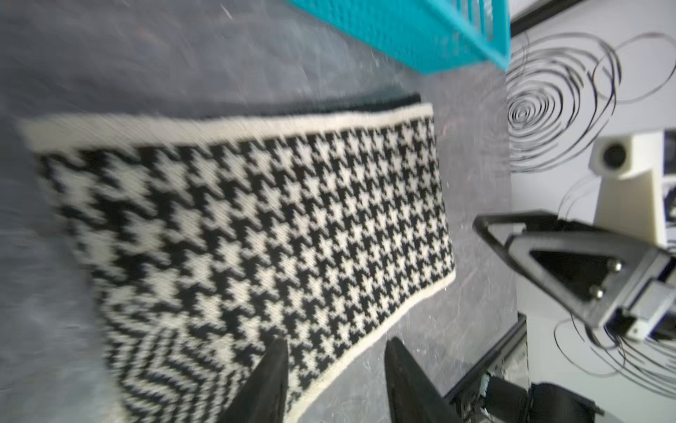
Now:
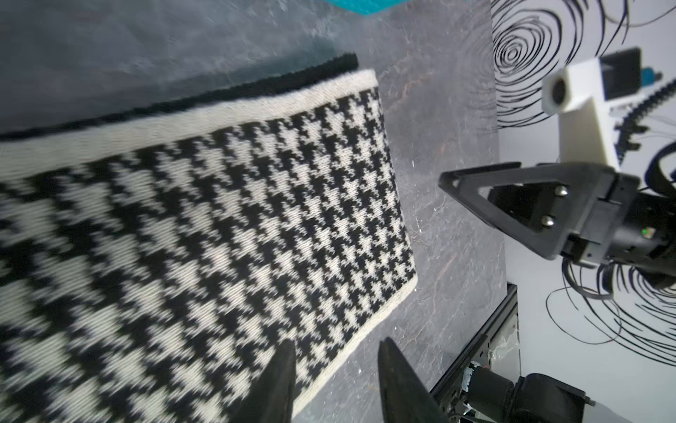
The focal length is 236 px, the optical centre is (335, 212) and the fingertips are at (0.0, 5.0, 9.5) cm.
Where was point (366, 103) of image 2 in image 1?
[428, 125]
